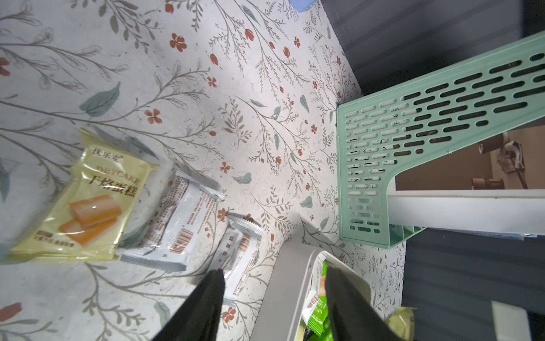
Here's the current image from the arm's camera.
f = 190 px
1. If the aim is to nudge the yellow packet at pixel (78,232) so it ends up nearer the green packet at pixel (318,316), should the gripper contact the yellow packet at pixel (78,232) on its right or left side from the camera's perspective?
left
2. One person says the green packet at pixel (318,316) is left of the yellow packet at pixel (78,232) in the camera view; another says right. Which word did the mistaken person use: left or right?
left
